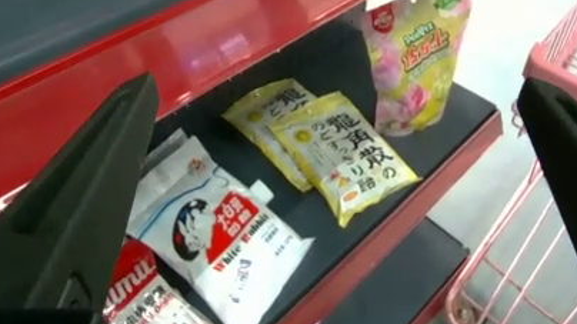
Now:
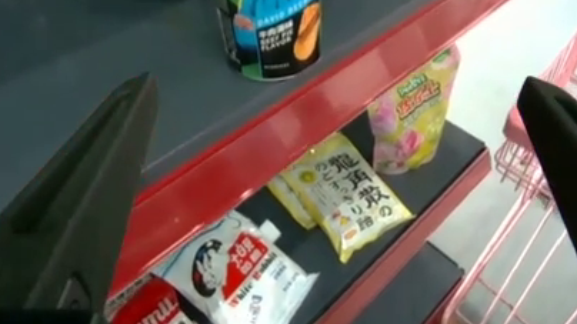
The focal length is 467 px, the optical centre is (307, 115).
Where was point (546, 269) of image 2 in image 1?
[556, 249]
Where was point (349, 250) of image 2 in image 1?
[348, 213]
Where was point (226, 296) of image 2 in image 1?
[210, 259]
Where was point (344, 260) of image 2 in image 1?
[344, 224]
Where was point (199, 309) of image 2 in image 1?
[179, 273]
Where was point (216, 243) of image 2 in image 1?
[200, 202]
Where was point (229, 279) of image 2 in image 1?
[214, 241]
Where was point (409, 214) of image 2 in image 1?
[414, 177]
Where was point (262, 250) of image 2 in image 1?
[252, 211]
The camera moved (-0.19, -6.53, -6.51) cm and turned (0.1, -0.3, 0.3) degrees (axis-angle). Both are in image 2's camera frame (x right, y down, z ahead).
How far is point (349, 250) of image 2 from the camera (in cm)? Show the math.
Same point in image 1: (348, 213)
Lens distortion: small
Corrected for the turn = (348, 213) rotated by (-0.1, 0.3, -0.3) degrees = (351, 214)
Disparity in y = 214 - 250 = -36 px
Pixels from centre = 214 - 115 = 99 px
Depth = (focal length × move down - pixels from centre × move ahead) / disparity = (467 × (-6.53) - 99 × (-6.51)) / (-36) = (-3049.51 - (-644.49)) / (-36) = -2405.02 / (-36) = 66.8 cm
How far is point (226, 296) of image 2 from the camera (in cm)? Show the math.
Same point in image 1: (210, 259)
Lens distortion: small
Corrected for the turn = (210, 259) rotated by (-0.1, 0.3, -0.3) degrees = (213, 260)
Disparity in y = 260 - 296 = -36 px
Pixels from centre = 260 - 115 = 145 px
Depth = (focal length × move down - pixels from centre × move ahead) / disparity = (467 × (-6.53) - 145 × (-6.51)) / (-36) = (-3049.51 - (-943.95)) / (-36) = -2105.56 / (-36) = 58.5 cm
